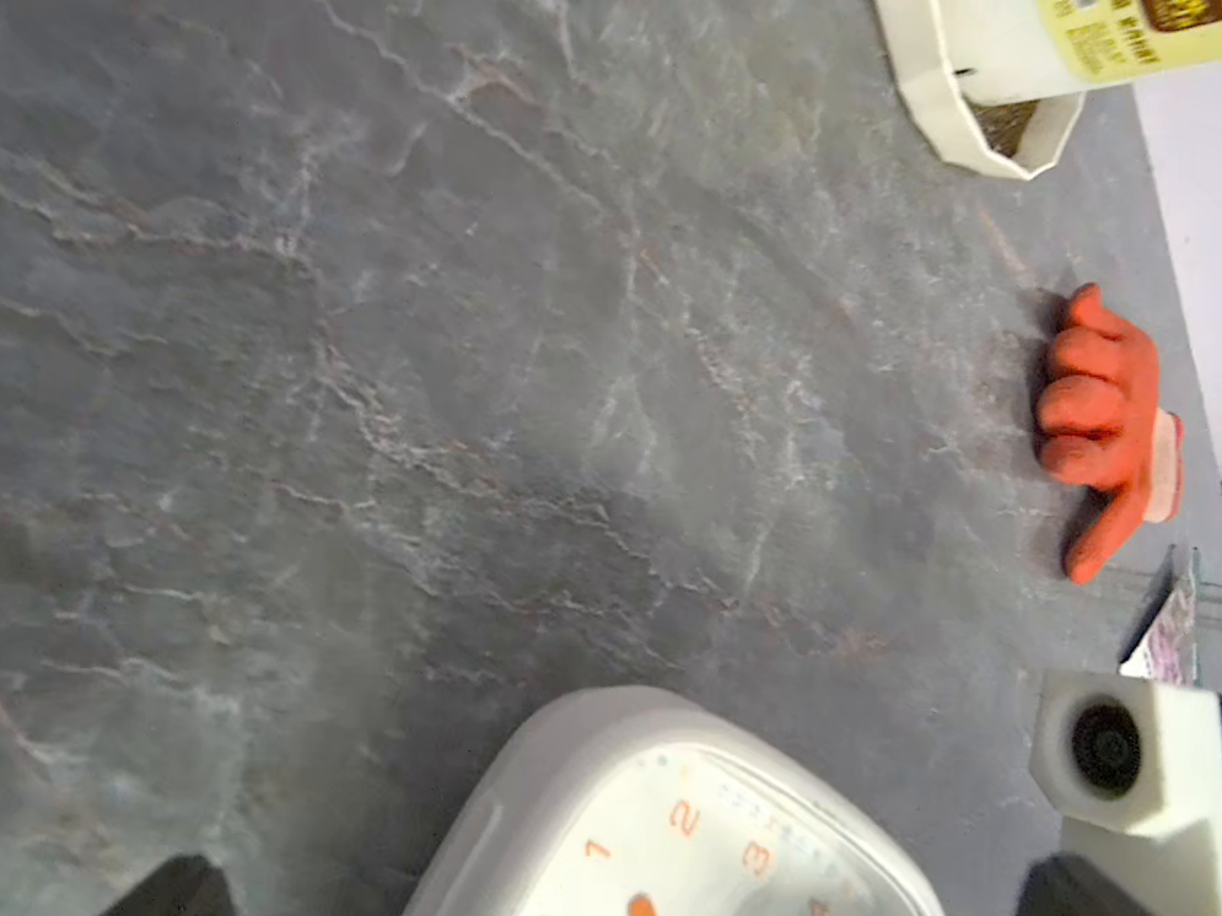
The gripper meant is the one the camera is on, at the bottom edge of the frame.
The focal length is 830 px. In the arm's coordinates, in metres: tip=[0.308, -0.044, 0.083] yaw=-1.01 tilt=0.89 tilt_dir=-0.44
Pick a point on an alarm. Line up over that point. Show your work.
Alarm: pixel (653, 884)
Going straight down, the gripper lands at: (320, 734)
Error right in the picture ≈ 0.050 m
Error up in the picture ≈ -0.033 m
Picture right, in the arm's axes = (cos(yaw), sin(yaw)) = (cos(-1.01), sin(-1.01)) = (0.532, -0.847)
Picture up, in the arm's axes = (-sin(yaw), cos(yaw)) = (0.847, 0.532)
Move = error right · picture right + error up · picture up = 0.050 · (0.532, -0.847) + (-0.033) · (0.847, 0.532) = (-0.001, -0.060) m
New position = tip + move = (0.308, -0.044) + (-0.001, -0.060) = (0.307, -0.104) m
Distance to move = √((-0.001)² + (-0.060)²) = 0.060 m
Lined up already (within 0.02 m)? 0.060 ≥ 0.02, so no
